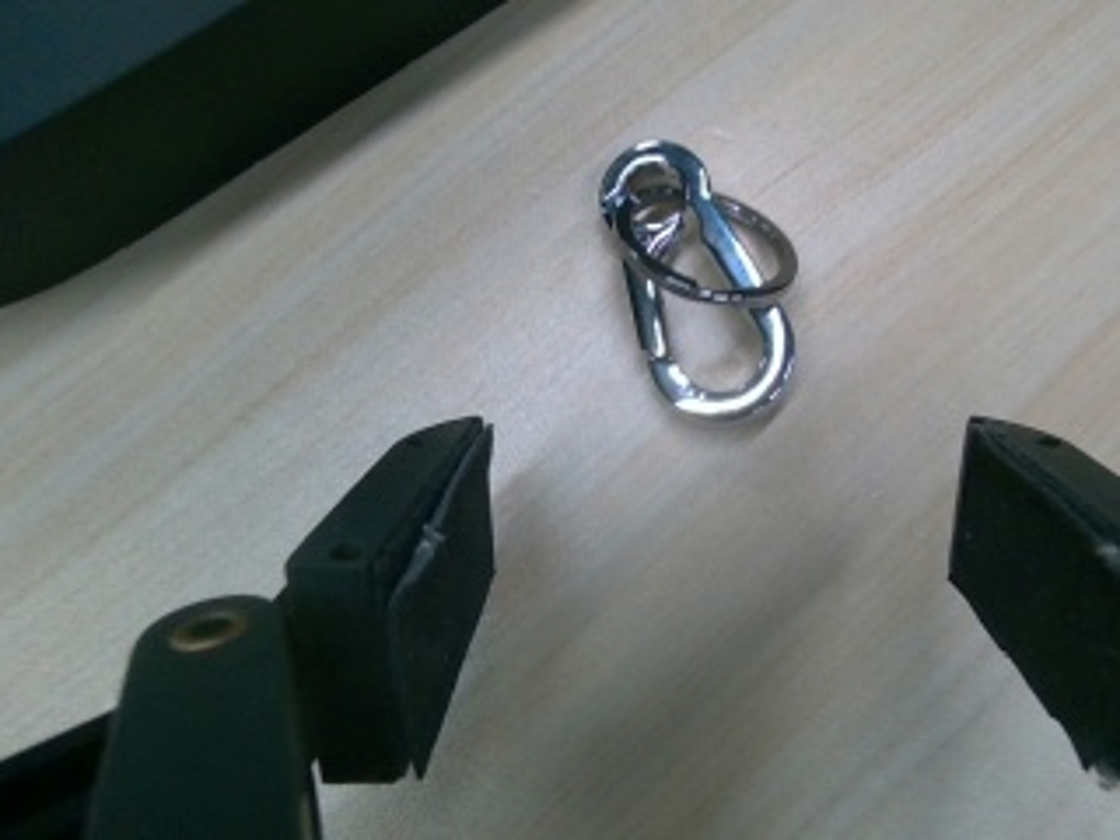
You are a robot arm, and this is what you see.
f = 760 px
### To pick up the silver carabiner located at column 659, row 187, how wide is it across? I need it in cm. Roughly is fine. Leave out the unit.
3

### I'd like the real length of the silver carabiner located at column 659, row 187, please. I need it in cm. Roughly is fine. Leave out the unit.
5

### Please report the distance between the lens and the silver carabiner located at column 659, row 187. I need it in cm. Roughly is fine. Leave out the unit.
13

